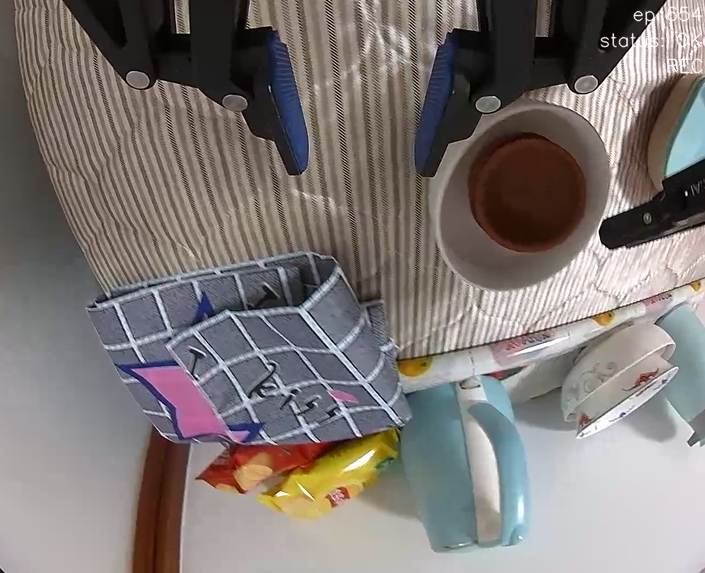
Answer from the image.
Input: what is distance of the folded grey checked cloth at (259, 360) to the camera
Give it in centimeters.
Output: 27.0 centimeters
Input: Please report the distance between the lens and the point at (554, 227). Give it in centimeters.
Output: 17.8 centimeters
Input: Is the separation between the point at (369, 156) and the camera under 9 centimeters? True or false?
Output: false
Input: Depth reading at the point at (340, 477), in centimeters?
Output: 34.4 centimeters
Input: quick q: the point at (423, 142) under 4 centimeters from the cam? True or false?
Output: false
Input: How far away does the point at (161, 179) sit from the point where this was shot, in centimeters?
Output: 19.8 centimeters
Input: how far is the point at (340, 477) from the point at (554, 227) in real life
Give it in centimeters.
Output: 33.8 centimeters
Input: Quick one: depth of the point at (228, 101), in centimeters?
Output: 7.0 centimeters
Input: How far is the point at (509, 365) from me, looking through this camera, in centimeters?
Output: 32.3 centimeters
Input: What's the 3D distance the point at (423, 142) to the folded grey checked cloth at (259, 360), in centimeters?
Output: 22.7 centimeters
